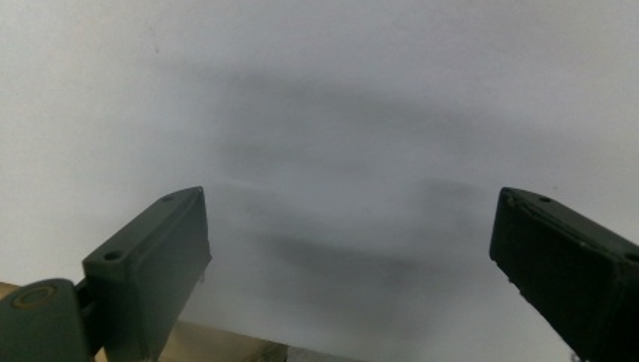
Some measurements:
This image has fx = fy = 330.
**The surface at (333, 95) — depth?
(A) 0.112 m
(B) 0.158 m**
A

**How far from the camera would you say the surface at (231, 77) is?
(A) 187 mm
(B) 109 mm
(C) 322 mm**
B

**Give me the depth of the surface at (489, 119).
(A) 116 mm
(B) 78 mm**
A

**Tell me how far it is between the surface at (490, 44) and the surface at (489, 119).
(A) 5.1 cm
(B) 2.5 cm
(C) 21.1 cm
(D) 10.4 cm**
B

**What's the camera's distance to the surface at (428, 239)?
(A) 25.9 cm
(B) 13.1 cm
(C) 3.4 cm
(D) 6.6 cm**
B

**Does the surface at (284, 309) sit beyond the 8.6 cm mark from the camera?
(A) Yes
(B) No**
A

